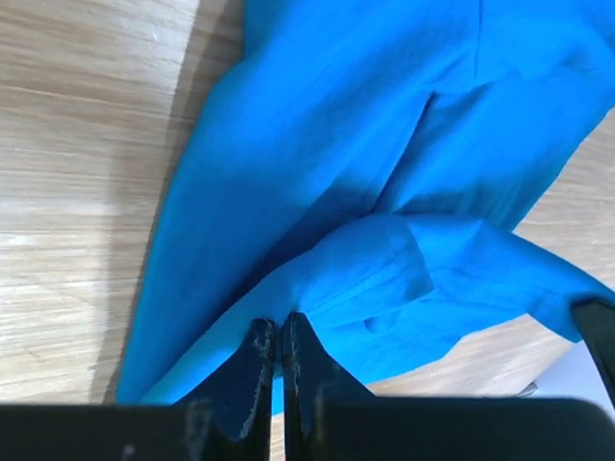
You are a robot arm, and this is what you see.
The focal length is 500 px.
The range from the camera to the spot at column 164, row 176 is 15.5 cm.
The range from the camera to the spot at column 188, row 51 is 13.2 cm.
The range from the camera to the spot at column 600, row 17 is 16.9 cm.
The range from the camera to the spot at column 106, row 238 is 16.0 cm.
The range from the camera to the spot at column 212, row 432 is 3.7 cm.
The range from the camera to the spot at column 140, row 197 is 15.5 cm.
